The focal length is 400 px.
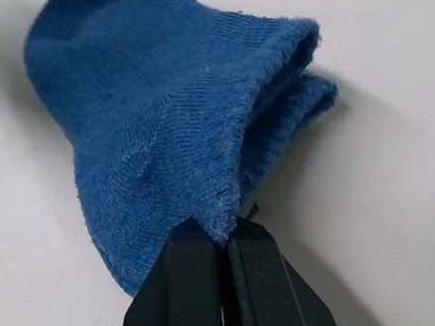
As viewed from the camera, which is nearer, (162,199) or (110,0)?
(162,199)

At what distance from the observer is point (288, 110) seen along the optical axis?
0.385ft

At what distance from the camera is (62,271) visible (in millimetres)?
137

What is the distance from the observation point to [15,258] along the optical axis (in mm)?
150

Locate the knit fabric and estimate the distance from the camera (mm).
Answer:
(159, 137), 120 mm

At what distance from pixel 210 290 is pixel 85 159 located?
3.64 inches

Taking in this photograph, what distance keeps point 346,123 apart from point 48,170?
12.3 cm

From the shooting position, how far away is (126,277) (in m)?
0.11

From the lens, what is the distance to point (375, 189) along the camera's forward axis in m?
0.11

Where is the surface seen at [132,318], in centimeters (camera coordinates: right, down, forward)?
(-1.4, 2.6, 6.3)

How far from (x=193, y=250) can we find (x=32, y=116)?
155mm

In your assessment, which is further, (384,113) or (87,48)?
(87,48)

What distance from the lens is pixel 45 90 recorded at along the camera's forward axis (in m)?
0.18

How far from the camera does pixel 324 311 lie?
66mm

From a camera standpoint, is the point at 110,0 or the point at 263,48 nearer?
the point at 263,48

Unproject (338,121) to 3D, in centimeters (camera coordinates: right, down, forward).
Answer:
(3.6, -1.2, 12.4)

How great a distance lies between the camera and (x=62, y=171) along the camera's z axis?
0.16m

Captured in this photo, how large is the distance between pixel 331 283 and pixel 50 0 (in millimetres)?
188
